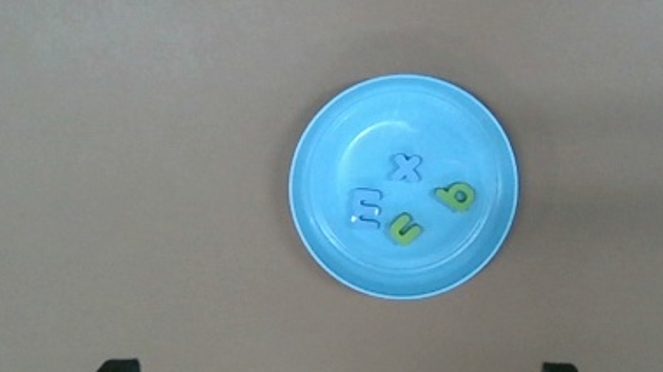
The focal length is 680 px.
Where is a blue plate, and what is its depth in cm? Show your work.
Position in the image: (402, 178)
Edges: (289, 186), (517, 186)
Span in pixels = 517 - 289 = 228 px
Actual span ~ 20.0 cm
Distance from the camera = focal length * actual span / span in pixels = 680 * 20.0 / 228 = 59.6 cm
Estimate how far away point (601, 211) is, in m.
0.623
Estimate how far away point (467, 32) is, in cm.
59.9
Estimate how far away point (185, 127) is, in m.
0.602
